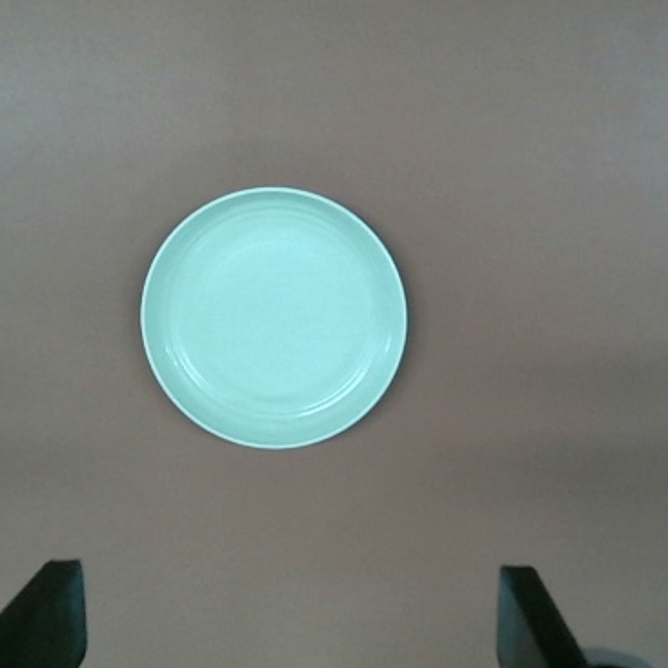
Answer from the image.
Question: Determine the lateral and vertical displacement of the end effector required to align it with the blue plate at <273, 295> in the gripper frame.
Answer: 40 mm left / 38 mm up

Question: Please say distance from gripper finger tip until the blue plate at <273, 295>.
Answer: Approx. 394 mm

